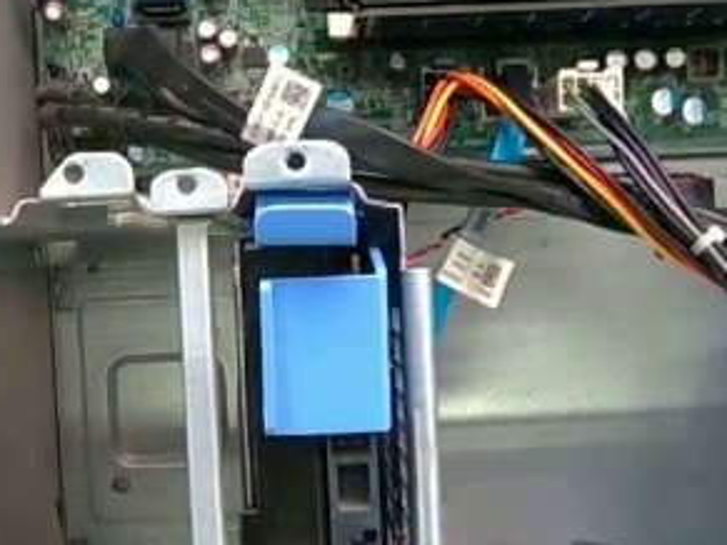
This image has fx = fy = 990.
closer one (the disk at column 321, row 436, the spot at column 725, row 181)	The disk at column 321, row 436.
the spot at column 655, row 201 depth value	25.4 cm.
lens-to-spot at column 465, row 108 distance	30.4 cm.
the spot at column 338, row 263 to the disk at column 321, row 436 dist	2.9 cm.
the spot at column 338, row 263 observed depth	16.8 cm.
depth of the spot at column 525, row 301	32.4 cm.
